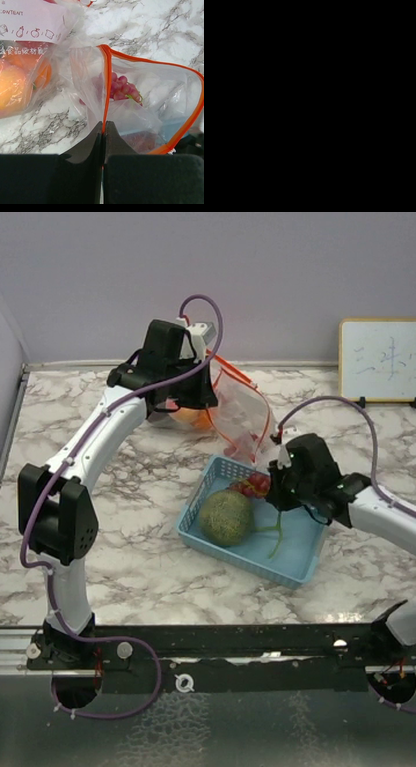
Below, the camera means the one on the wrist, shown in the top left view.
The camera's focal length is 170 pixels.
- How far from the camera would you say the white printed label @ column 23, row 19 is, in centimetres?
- Maybe 20.9 cm.
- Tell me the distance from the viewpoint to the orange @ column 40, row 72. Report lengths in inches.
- Maybe 10.1 in.
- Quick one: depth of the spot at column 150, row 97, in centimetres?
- Estimated at 40.1 cm.
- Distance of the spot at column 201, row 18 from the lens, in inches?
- Its depth is about 18.1 in.
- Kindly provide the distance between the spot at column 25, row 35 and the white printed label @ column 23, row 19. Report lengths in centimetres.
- That's roughly 1.9 cm.
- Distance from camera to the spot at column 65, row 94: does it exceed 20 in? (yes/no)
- no
